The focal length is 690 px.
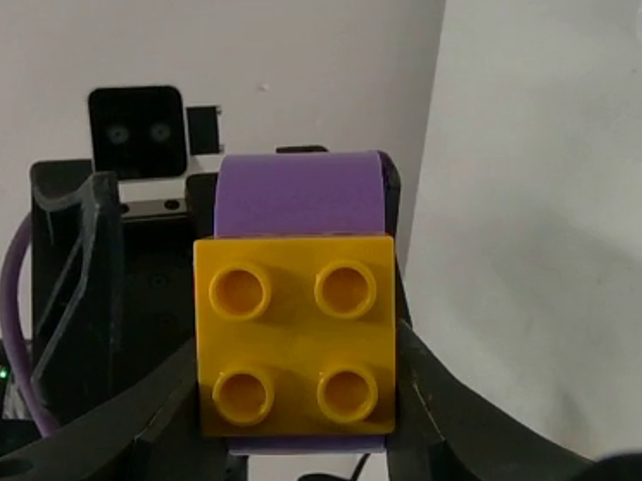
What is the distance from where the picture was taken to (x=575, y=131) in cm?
39.7

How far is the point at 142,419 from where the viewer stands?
90mm

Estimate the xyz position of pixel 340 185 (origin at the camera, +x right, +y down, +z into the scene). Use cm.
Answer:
(0.4, -1.0, 12.8)

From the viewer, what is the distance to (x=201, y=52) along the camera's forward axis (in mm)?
699

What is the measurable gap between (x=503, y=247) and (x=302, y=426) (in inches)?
15.80

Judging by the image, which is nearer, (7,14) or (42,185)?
(42,185)

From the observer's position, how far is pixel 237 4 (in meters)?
0.693

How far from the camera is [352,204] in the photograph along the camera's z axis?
12.5cm

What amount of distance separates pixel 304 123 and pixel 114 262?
0.580 m

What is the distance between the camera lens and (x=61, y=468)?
0.236ft

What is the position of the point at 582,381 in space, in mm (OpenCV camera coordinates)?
(144, 78, 370)

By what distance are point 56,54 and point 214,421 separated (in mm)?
654

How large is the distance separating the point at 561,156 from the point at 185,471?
0.366 m

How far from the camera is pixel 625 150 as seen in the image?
1.139 ft

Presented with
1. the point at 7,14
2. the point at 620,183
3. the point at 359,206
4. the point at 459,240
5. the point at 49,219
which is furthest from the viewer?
the point at 7,14

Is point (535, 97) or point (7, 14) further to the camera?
point (7, 14)

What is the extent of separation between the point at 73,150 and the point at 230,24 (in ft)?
0.677

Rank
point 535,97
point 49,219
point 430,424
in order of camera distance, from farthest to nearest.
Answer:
1. point 535,97
2. point 49,219
3. point 430,424

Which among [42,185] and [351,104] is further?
[351,104]

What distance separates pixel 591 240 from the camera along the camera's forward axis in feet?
1.221

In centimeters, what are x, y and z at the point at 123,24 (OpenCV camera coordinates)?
(-19.6, -21.4, 68.0)

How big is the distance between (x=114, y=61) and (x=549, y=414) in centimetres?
52.9

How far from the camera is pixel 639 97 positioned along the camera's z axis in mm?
339
